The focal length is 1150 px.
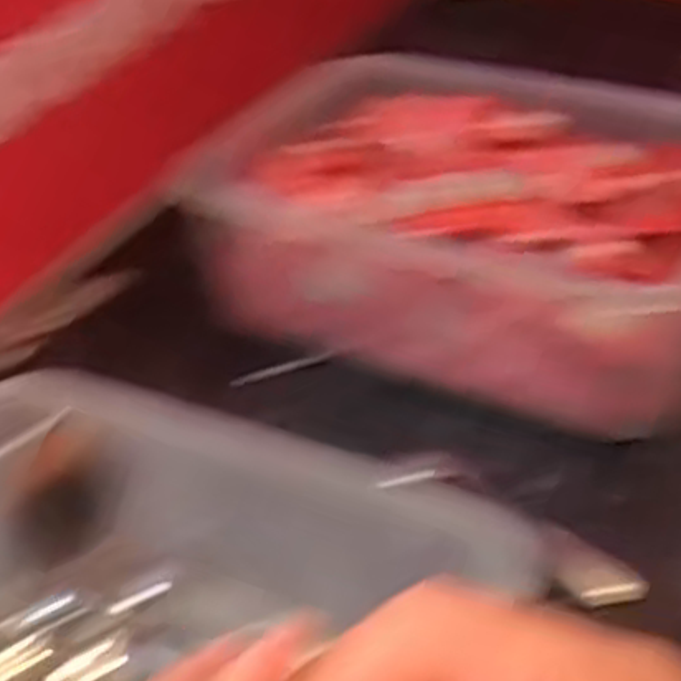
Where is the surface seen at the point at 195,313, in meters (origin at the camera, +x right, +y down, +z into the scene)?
(-0.108, -0.020, 0.855)

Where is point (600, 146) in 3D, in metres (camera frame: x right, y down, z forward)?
(0.179, -0.134, 0.791)

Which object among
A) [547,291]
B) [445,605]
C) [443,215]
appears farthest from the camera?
[443,215]

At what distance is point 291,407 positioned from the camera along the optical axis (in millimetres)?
724

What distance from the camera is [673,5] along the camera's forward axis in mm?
1403

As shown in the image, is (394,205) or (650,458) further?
(394,205)

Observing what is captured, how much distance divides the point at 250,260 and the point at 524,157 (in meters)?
0.203

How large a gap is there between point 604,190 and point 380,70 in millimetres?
230

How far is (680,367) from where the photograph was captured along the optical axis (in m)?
0.687

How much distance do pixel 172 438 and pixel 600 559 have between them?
23.8cm

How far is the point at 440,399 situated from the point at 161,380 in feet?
0.739

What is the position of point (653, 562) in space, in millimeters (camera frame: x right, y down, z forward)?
(165, 117, 616)

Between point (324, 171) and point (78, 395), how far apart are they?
0.297 meters

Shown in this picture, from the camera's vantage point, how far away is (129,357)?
842 mm

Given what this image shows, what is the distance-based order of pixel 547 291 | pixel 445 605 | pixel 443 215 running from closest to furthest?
pixel 445 605 < pixel 547 291 < pixel 443 215

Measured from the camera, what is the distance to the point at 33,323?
80.6 cm

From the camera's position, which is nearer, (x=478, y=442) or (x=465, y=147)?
(x=478, y=442)

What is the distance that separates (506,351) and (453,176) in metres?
0.139

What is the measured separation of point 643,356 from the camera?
0.674 m

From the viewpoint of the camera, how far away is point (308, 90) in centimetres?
87.2

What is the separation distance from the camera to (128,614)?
599 mm

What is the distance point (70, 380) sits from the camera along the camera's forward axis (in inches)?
23.86

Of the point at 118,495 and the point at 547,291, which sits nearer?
the point at 118,495
